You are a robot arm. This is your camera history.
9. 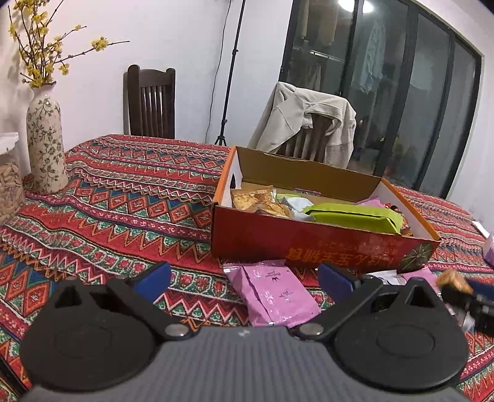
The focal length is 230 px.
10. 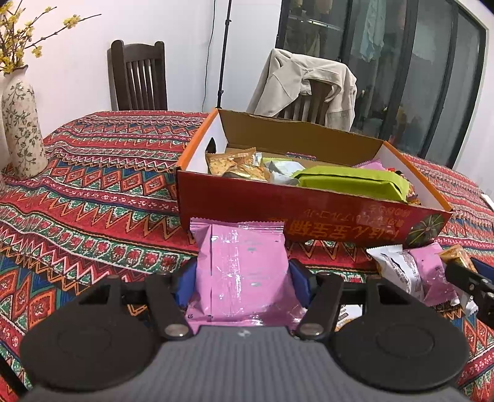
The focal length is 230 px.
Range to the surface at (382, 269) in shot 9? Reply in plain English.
Looks like 27.1 centimetres.
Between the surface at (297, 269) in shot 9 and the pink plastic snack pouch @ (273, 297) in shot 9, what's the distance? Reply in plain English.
About 7.7 centimetres.
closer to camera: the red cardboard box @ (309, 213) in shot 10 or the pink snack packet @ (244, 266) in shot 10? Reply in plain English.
It's the pink snack packet.
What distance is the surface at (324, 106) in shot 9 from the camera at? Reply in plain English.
I'd estimate 112.9 centimetres.
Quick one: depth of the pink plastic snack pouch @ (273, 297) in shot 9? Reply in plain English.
20.1 centimetres, roughly.
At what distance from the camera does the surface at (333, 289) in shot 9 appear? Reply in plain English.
Close to 11.3 centimetres.
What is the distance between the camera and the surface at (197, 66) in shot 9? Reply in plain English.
Looks like 122.8 centimetres.
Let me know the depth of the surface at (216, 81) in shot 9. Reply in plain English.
About 151.4 centimetres.
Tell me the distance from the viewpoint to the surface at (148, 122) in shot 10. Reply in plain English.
Roughly 49.4 centimetres from the viewpoint.
